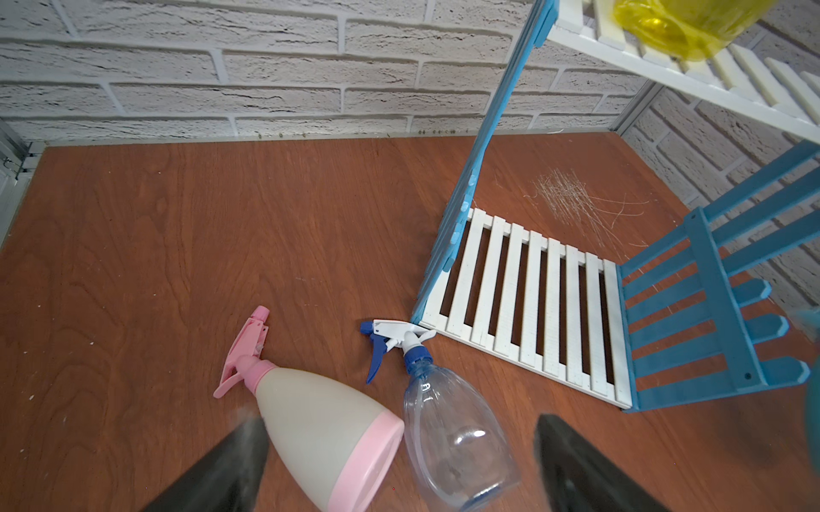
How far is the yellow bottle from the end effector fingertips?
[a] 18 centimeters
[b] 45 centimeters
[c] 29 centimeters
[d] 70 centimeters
c
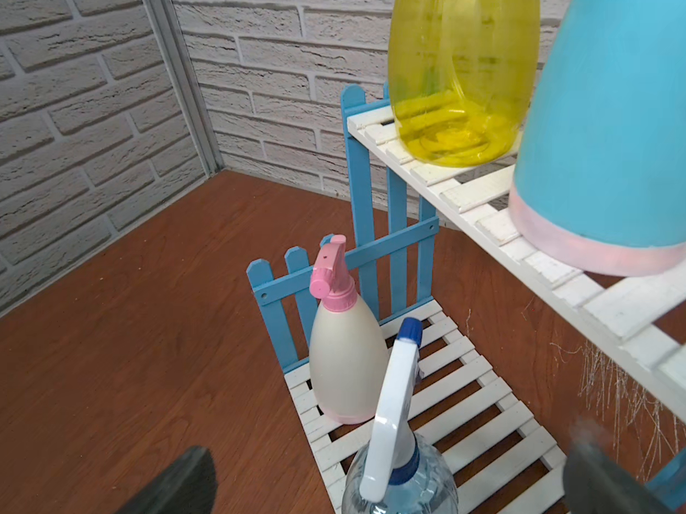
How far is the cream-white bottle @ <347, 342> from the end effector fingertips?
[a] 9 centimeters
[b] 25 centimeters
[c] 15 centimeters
b
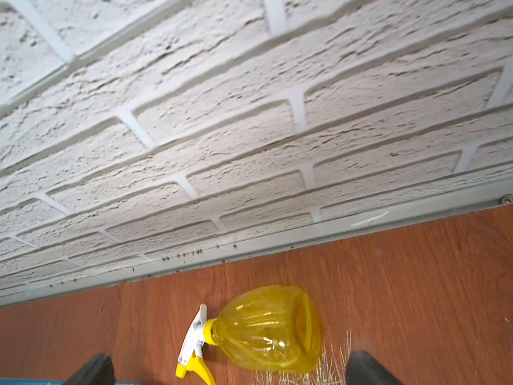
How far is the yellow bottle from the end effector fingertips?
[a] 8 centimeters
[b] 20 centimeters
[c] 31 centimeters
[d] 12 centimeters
b
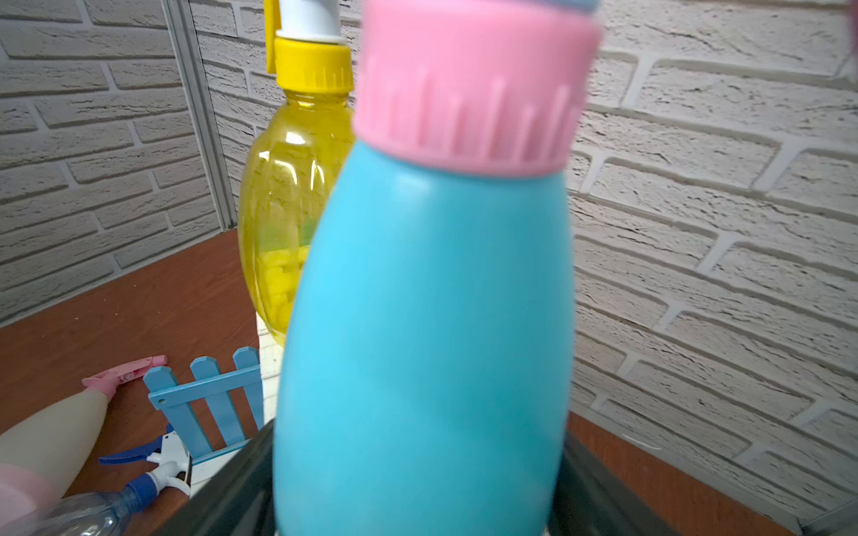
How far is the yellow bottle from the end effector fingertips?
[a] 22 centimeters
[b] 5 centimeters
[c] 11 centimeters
c
